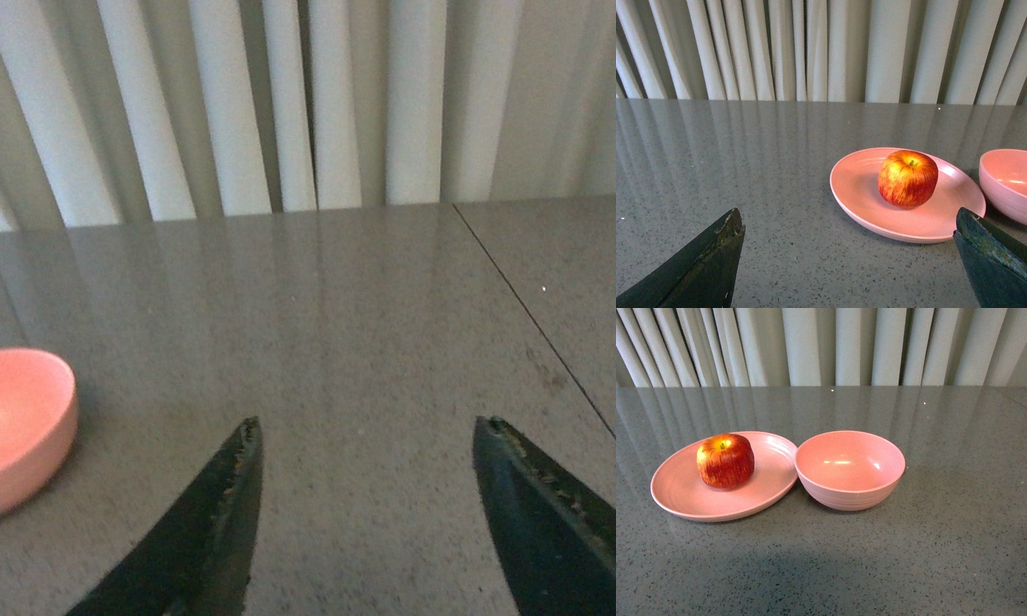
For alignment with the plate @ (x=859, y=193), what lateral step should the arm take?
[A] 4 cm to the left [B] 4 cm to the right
[B] 4 cm to the right
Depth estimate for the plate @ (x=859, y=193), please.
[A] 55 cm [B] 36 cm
[B] 36 cm
